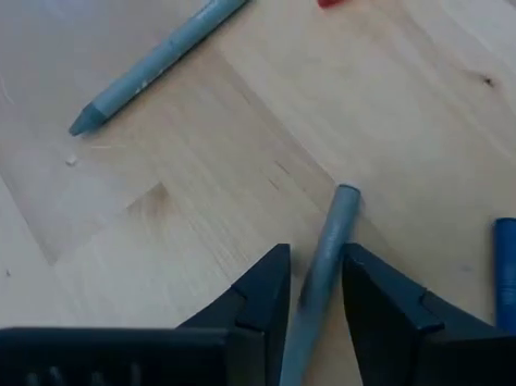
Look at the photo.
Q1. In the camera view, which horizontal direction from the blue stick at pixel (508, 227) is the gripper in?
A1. left

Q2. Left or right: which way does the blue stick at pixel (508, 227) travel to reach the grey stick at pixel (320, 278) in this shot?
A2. left

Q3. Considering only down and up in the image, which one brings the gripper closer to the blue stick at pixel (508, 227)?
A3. up

